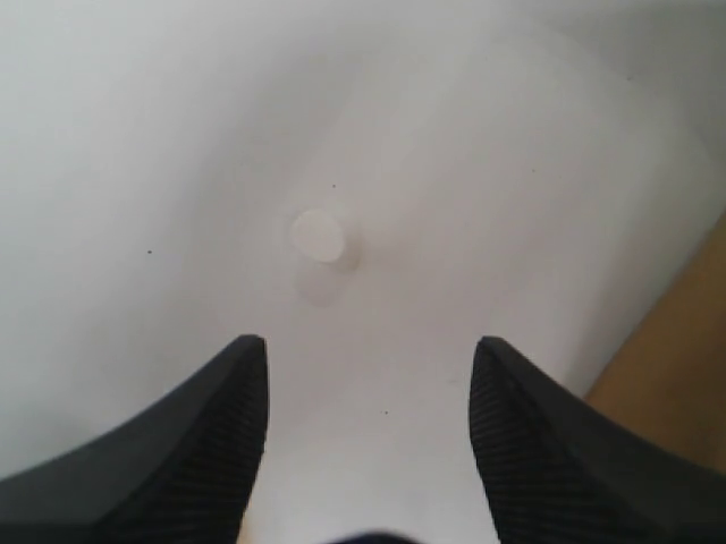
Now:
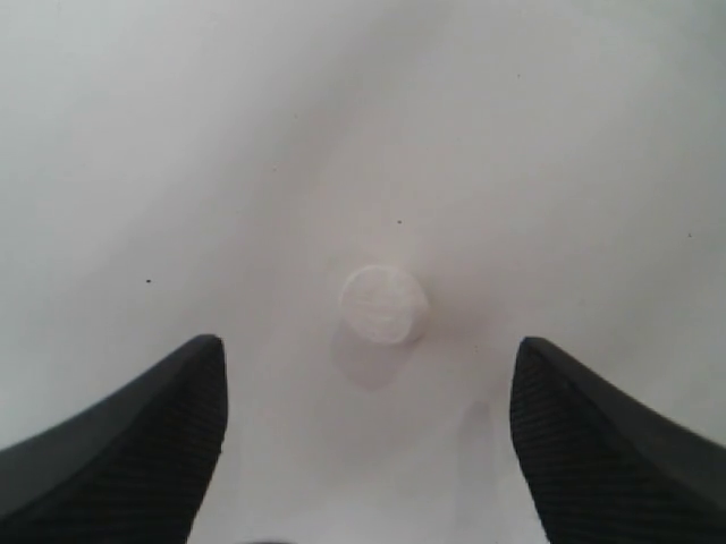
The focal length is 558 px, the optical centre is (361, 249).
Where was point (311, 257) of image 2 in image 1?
[267, 217]
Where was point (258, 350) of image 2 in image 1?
[234, 290]
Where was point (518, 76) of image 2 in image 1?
[402, 71]
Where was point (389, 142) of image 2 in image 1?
[316, 127]
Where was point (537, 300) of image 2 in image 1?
[431, 227]
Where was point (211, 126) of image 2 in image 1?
[183, 129]
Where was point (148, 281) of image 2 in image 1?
[145, 250]
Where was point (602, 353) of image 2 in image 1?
[480, 257]
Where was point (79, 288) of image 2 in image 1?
[92, 261]
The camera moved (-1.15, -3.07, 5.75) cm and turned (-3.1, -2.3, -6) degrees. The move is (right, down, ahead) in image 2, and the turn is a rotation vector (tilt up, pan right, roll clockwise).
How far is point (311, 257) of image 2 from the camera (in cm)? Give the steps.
In image 1: (267, 217)
Lens distortion: small
Corrected for the turn = (267, 217) rotated by (3.1, 2.3, 6) degrees = (295, 178)
Parallax in y = 178 - 257 = -79 px
Pixels from centre = 178 - 249 = -71 px
Depth = (focal length × move down - pixels from centre × move ahead) / parallax = (558 × (-3.07) - (-71) × 5.75) / (-79) = (-1713.06 - (-408.25)) / (-79) = -1304.81 / (-79) = 16.5 cm
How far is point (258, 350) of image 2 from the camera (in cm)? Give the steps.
In image 1: (234, 290)
Lens distortion: small
Corrected for the turn = (234, 290) rotated by (3.1, 2.3, 6) degrees = (256, 247)
Parallax in y = 247 - 350 = -103 px
Pixels from centre = 247 - 249 = -2 px
Depth = (focal length × move down - pixels from centre × move ahead) / parallax = (558 × (-3.07) - (-2) × 5.75) / (-103) = (-1713.06 - (-11.5)) / (-103) = -1701.56 / (-103) = 16.5 cm
